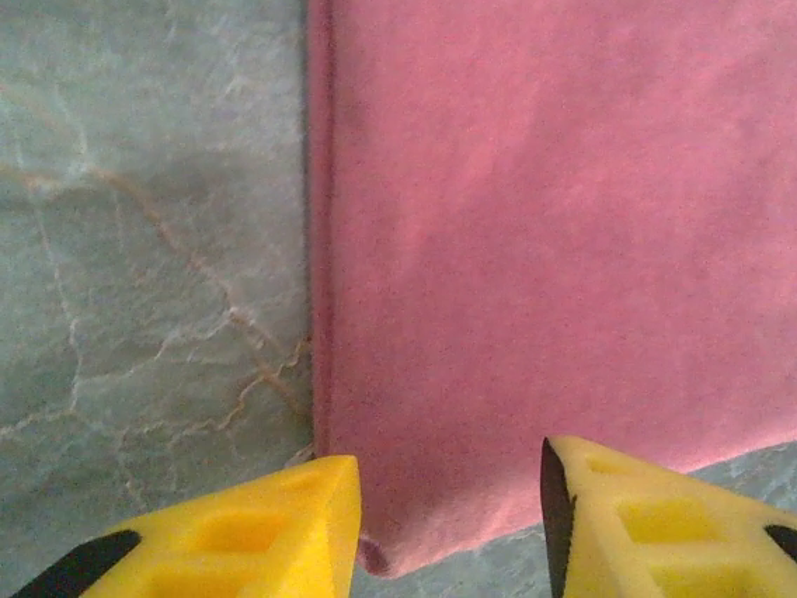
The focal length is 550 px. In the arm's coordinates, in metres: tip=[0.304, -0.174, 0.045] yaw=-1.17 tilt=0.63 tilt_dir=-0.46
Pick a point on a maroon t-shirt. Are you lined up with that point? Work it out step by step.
Maroon t-shirt: pixel (590, 205)
Going straight down, the gripper lands at: (389, 420)
Gap right in the picture: about 0.056 m
Gap up in the picture: about 0.046 m
Picture right, in the arm's axes = (cos(yaw), sin(yaw)) = (cos(-1.17), sin(-1.17)) = (0.390, -0.921)
Picture up, in the arm's axes = (-sin(yaw), cos(yaw)) = (0.921, 0.390)
Move = gap right * picture right + gap up * picture up = 0.056 * (0.390, -0.921) + 0.046 * (0.921, 0.390) = (0.064, -0.034) m
Goal = tip + move = (0.304, -0.174) + (0.064, -0.034) = (0.368, -0.208) m
Length of the move = sqrt(0.064^2 + (-0.034)^2) = 0.072 m
Lined up (within 0.02 m)? 0.072 >= 0.02, so no
